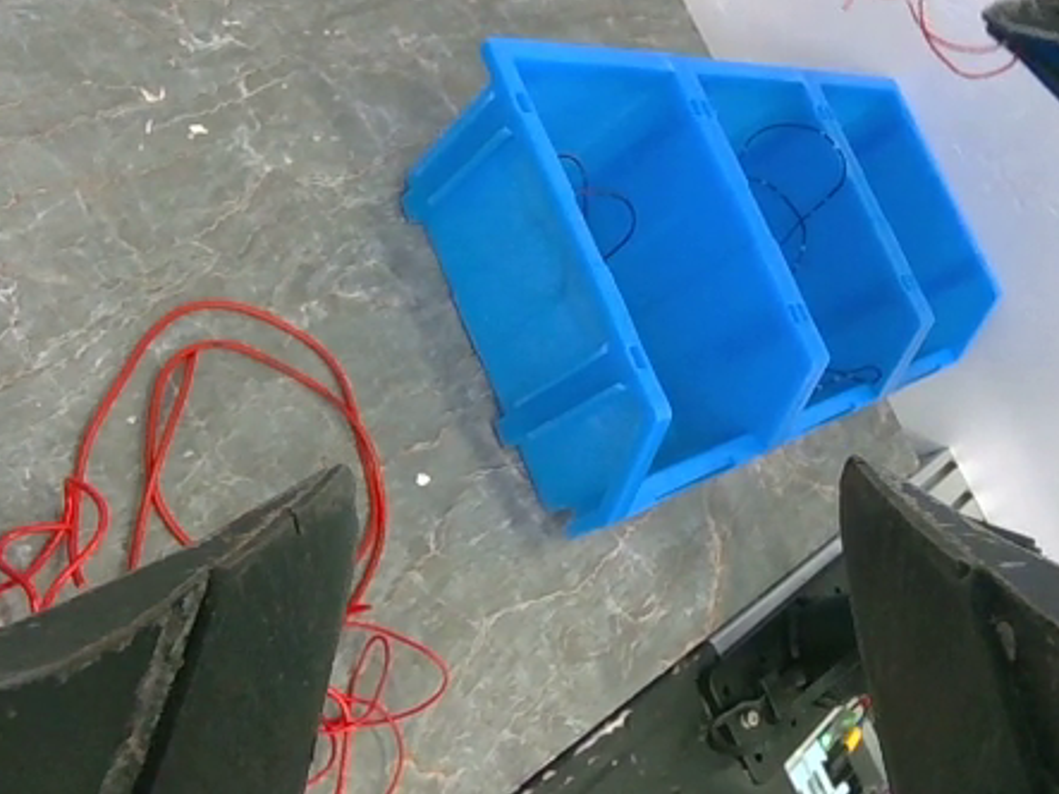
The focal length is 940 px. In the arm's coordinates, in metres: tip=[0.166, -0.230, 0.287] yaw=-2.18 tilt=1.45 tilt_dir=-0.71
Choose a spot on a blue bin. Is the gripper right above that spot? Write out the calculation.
Blue bin: at (704, 259)
Going straight down, the gripper lands at: (106, 740)
Gap right in the picture ≈ 0.243 m
Gap up in the picture ≈ 0.285 m
Picture right, in the arm's axes = (cos(yaw), sin(yaw)) = (cos(-2.18), sin(-2.18)) = (-0.572, -0.820)
Picture up, in the arm's axes = (-sin(yaw), cos(yaw)) = (0.820, -0.572)
Move = gap right × picture right + gap up × picture up = 0.243 × (-0.572, -0.820) + 0.285 × (0.820, -0.572) = (0.095, -0.362) m
New position = tip + move = (0.166, -0.230) + (0.095, -0.362) = (0.261, -0.592) m
Distance to move = √(0.095² + (-0.362)²) = 0.374 m
Lined up (within 0.02 m)? 0.374 ≥ 0.02, so no
